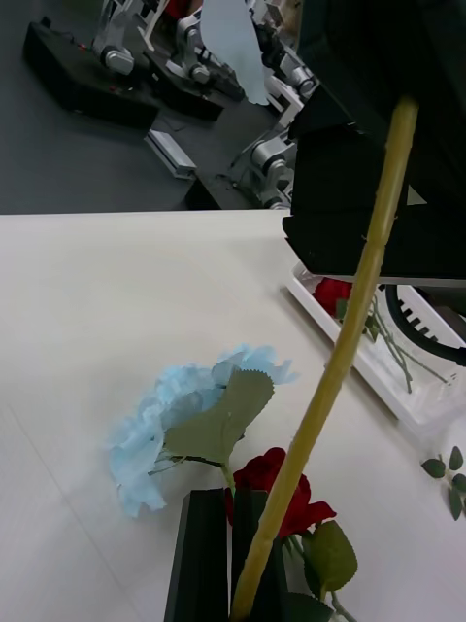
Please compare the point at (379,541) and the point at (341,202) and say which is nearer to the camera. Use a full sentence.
Of the point at (379,541) and the point at (341,202), the shallower in depth is the point at (341,202).

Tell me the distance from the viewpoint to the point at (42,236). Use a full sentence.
The photo places the point at (42,236) at a depth of 17.1 inches.

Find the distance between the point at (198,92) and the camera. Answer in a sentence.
The camera's distance to the point at (198,92) comes out to 139.1 inches.

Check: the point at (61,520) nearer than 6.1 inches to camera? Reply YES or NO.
NO

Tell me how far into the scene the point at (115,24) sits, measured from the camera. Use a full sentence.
The photo places the point at (115,24) at a depth of 89.5 inches.

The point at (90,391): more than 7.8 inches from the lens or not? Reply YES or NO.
YES

